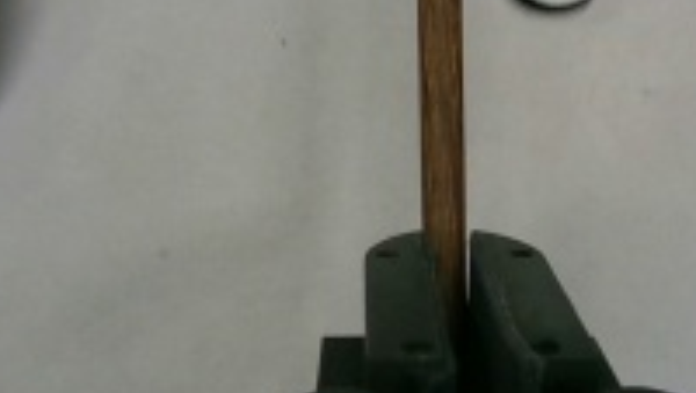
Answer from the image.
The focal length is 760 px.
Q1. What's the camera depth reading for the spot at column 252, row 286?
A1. 13.4 centimetres

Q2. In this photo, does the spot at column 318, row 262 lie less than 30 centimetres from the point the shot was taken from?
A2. Yes

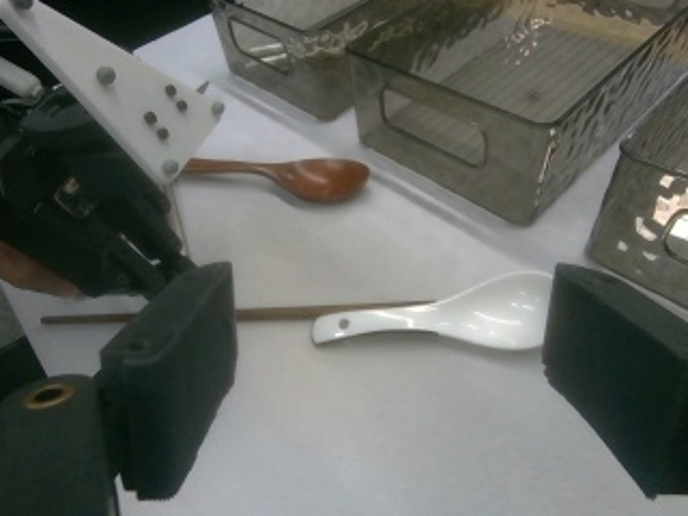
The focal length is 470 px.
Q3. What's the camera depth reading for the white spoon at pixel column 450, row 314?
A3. 24.6 centimetres

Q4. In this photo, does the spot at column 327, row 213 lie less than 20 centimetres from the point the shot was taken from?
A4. No

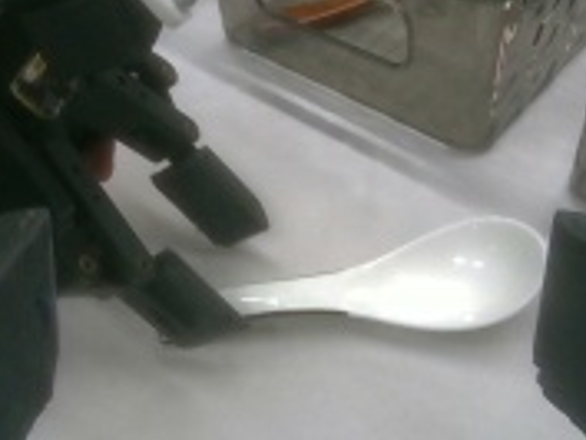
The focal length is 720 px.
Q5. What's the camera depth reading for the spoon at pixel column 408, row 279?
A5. 26.6 centimetres

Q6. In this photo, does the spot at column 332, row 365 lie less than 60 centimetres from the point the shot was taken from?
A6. Yes

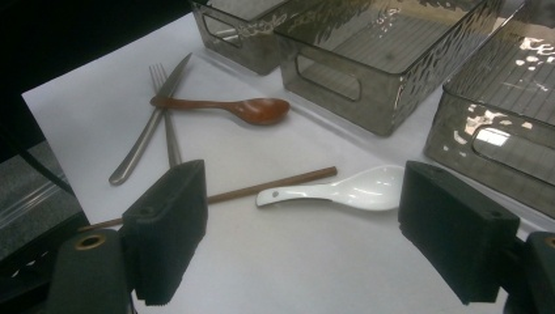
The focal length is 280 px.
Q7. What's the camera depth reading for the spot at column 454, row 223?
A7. 7.5 centimetres

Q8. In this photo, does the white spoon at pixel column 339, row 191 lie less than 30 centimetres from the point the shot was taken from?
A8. Yes

